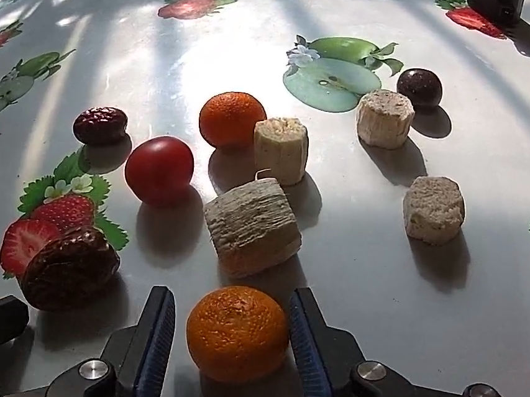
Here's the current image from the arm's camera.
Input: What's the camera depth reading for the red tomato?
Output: Approx. 0.160 m
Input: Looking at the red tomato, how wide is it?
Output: Approx. 0.030 m
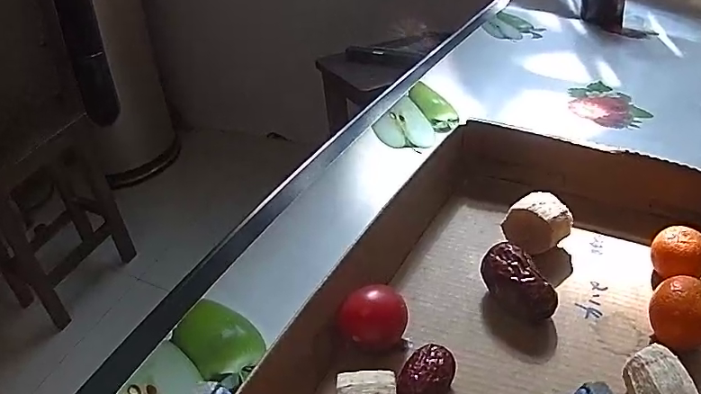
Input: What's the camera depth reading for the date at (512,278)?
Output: Approx. 0.254 m
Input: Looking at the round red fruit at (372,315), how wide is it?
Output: Approx. 0.030 m
